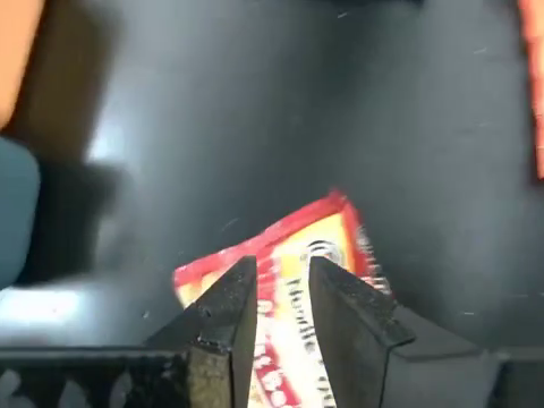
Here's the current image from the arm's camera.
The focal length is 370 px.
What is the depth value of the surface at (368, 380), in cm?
~6.4 cm.

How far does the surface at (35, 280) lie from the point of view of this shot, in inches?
~11.2 in.

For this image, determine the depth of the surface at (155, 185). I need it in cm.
~25.6 cm.

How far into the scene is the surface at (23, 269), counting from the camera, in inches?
~11.5 in.

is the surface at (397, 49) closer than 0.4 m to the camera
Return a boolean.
True

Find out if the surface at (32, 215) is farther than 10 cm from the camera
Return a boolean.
True

